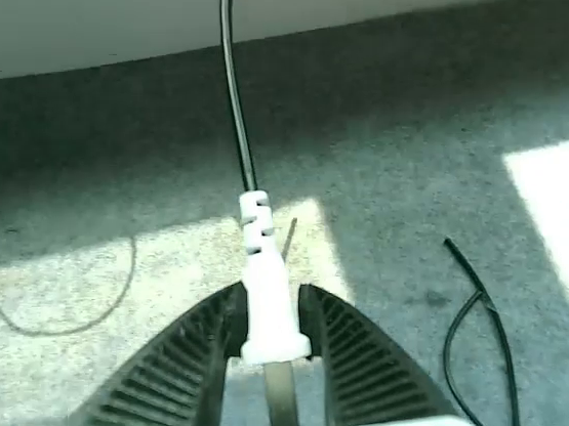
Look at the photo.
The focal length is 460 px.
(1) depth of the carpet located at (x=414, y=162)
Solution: around 12.9 inches
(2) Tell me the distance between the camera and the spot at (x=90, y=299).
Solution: around 11.6 inches
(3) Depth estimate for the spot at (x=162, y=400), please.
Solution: around 3.4 inches
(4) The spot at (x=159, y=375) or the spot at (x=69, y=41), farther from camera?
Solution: the spot at (x=69, y=41)
